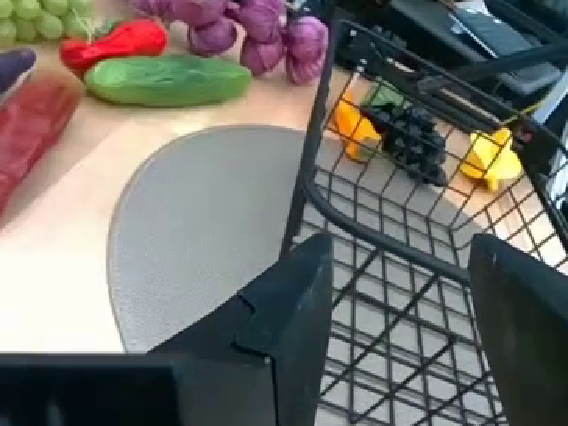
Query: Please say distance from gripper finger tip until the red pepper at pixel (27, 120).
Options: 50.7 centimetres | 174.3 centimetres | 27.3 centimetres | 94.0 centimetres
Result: 27.3 centimetres
